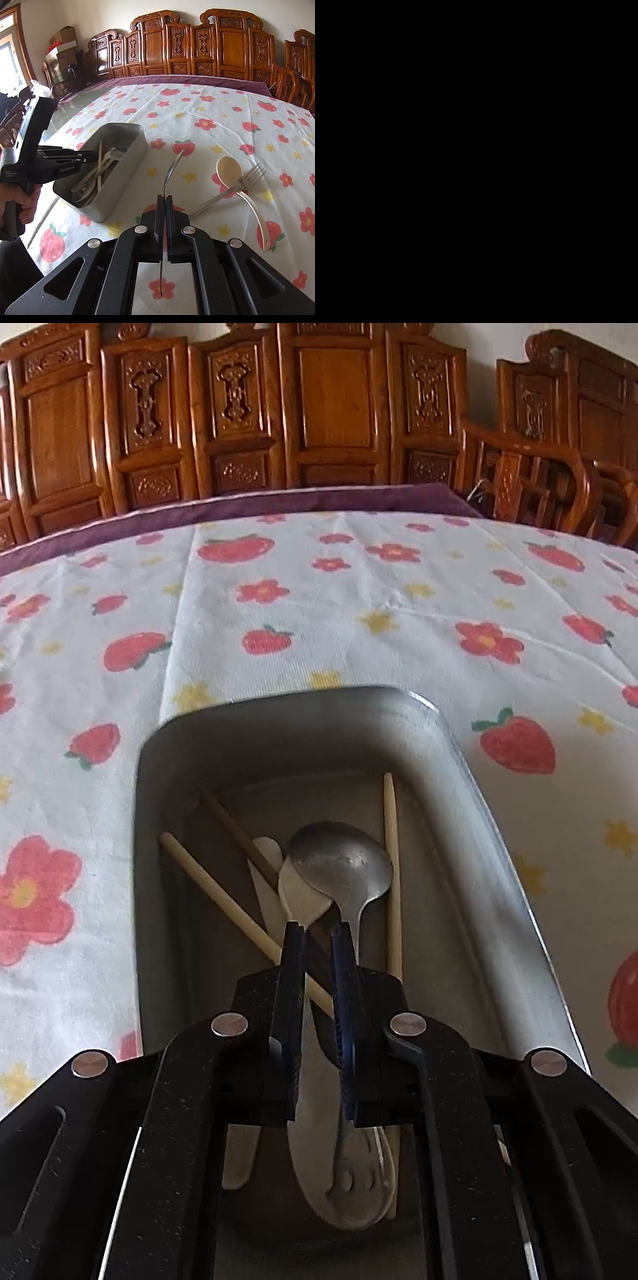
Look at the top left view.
[INFO] Euclidean the metal box seen at column 131, row 155–the fork seen at column 238, row 186: 19.3 cm
[INFO] point column 51, row 144 or point column 223, row 144 farther away: Point column 51, row 144
[INFO] the fork seen at column 238, row 186 camera range: 21.2 cm
[INFO] depth diff the metal box seen at column 131, row 155 - the white ladle spoon seen at column 229, row 170: 3.7 cm
[INFO] camera-to-point column 56, row 223 distance: 22.9 cm
[INFO] larger camera distance point column 81, row 241 or point column 152, row 159: Point column 152, row 159
[INFO] distance from camera to point column 72, row 74: 146.1 cm
